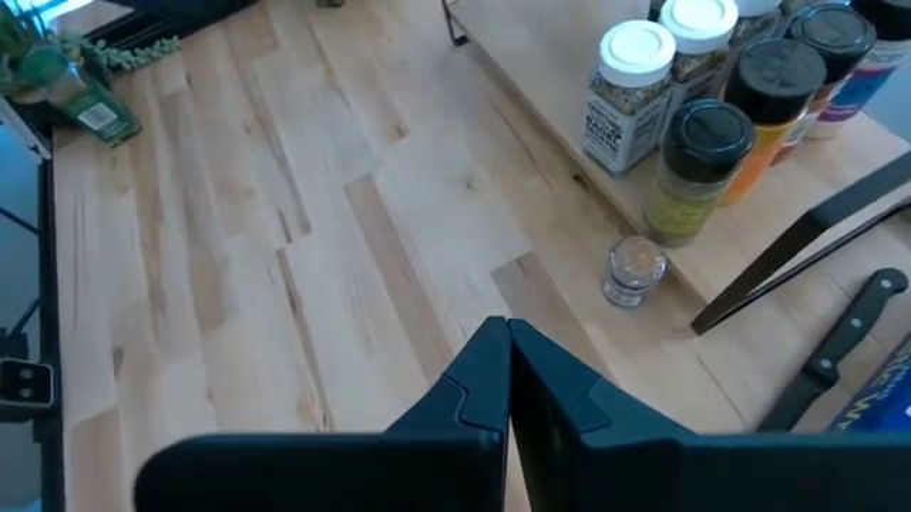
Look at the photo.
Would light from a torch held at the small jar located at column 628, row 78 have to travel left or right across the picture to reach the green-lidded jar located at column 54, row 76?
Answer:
left
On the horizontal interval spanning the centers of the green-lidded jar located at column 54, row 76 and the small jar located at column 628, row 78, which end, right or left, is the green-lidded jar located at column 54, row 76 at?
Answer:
left
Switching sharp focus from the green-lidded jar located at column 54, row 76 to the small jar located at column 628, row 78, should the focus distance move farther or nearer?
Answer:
nearer
